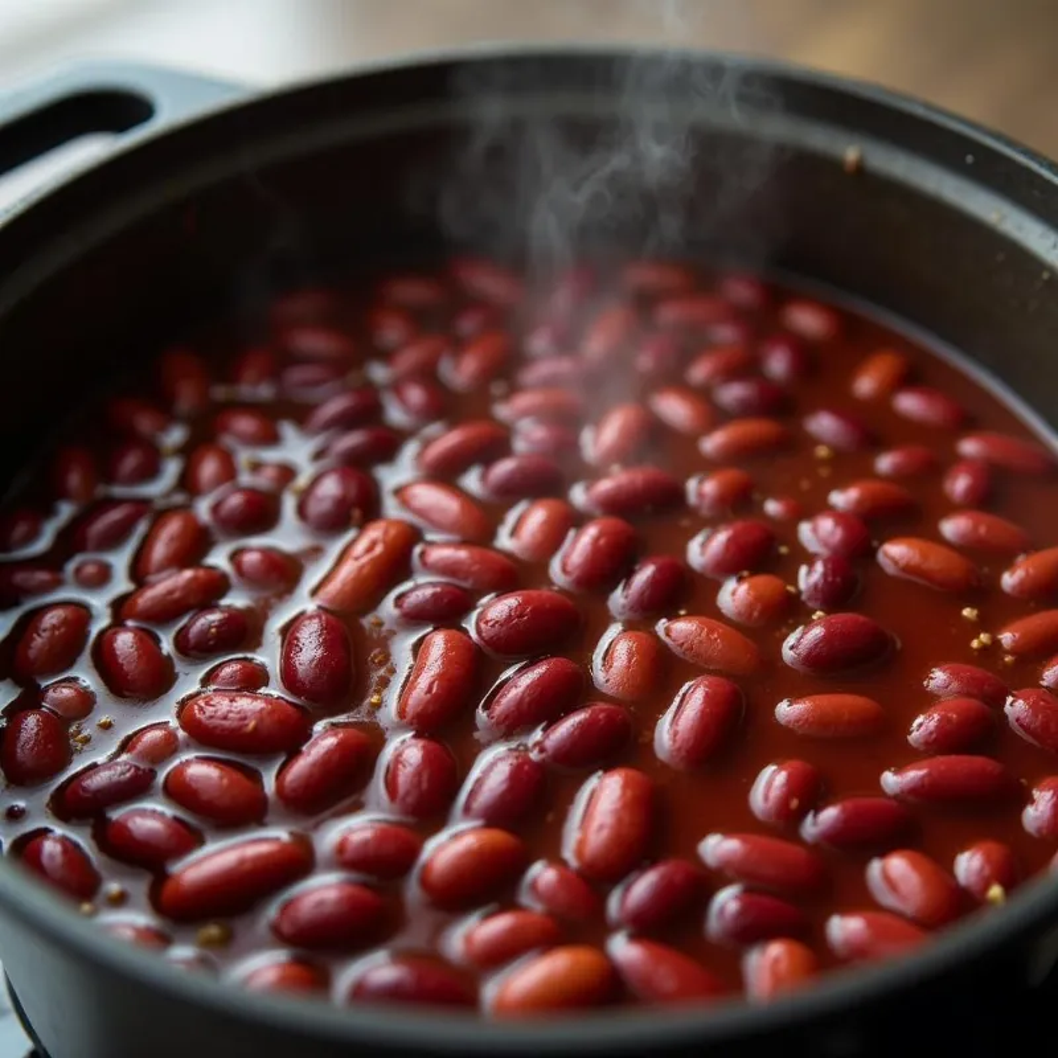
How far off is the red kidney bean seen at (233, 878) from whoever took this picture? The depth at the red kidney bean seen at (233, 878) is 24.6 cm.
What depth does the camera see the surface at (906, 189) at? Measured from the camera, the surface at (906, 189) is 32.2 cm away.
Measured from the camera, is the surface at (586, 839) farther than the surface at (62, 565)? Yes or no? No.
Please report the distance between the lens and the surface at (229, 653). By my estimate, the surface at (229, 653) is 28.0 cm from the camera.
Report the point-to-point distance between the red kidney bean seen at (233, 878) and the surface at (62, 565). Straight-line distance, the red kidney bean seen at (233, 878) to the surface at (62, 565): 7.0 cm.
